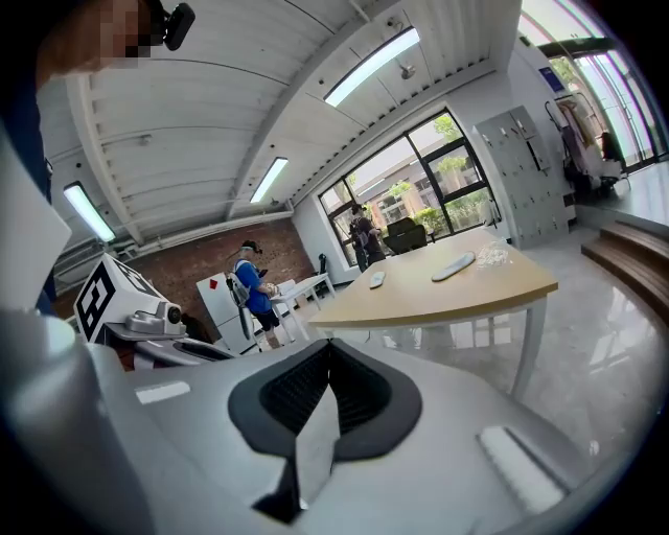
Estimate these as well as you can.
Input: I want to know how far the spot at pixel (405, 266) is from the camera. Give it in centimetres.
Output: I'd say 97.4 centimetres.
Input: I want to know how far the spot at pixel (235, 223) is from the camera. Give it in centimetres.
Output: I'd say 307.7 centimetres.
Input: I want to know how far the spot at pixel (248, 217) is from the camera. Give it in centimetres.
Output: I'd say 324.0 centimetres.
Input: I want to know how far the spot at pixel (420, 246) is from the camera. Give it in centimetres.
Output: I'd say 179.0 centimetres.
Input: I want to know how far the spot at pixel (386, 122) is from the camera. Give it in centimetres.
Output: I'd say 213.0 centimetres.
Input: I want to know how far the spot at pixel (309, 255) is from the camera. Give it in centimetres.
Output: I'd say 468.3 centimetres.
